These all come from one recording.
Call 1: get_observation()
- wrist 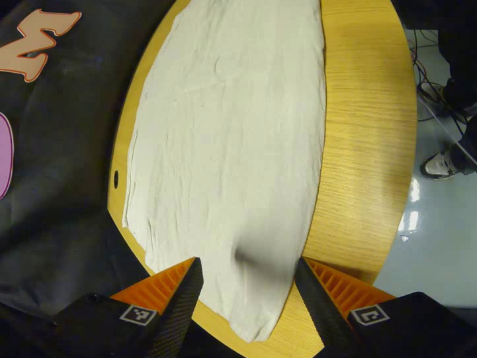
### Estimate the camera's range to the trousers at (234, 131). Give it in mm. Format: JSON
{"estimate_mm": 177}

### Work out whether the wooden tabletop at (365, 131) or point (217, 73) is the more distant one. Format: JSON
{"estimate": "point (217, 73)"}

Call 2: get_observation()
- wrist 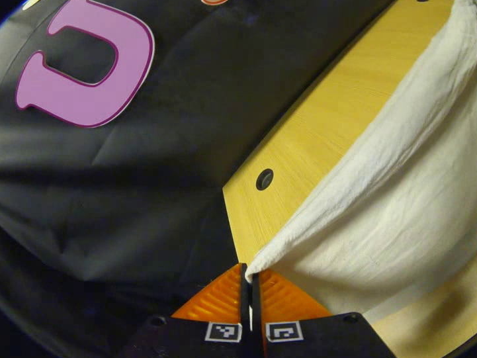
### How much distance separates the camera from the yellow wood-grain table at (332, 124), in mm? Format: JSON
{"estimate_mm": 360}

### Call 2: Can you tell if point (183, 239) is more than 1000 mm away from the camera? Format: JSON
{"estimate": false}

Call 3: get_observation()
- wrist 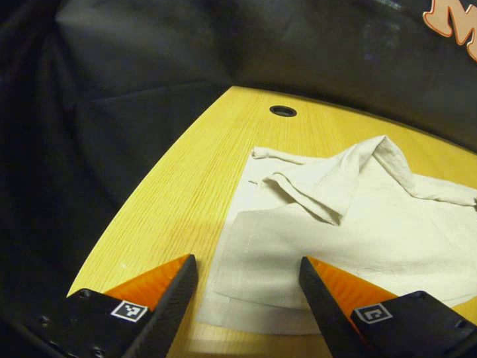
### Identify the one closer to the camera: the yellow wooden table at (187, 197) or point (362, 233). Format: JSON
{"estimate": "point (362, 233)"}

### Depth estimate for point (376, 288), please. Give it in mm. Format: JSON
{"estimate_mm": 81}

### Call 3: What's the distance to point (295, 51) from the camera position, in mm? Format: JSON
{"estimate_mm": 359}

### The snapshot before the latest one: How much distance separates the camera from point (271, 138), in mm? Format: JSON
{"estimate_mm": 514}

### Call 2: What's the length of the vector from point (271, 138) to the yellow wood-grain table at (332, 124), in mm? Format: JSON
{"estimate_mm": 182}

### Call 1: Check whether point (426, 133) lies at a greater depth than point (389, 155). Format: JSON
{"estimate": true}

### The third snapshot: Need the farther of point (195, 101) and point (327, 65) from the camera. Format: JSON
{"estimate": "point (195, 101)"}

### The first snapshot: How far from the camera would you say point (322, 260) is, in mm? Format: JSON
{"estimate_mm": 122}

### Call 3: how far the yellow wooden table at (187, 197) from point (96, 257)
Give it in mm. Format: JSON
{"estimate_mm": 102}

